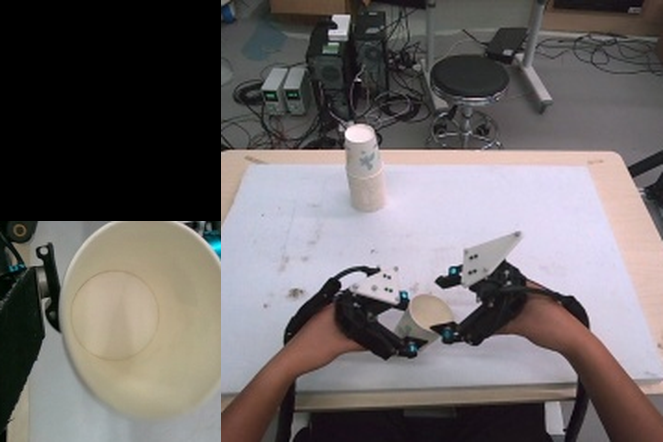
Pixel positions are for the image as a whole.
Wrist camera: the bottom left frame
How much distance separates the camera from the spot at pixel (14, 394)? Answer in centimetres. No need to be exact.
9 centimetres
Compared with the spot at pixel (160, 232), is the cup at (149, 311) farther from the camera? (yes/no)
yes
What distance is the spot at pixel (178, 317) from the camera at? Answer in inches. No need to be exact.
6 inches
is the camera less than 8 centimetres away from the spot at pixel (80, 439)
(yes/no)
no
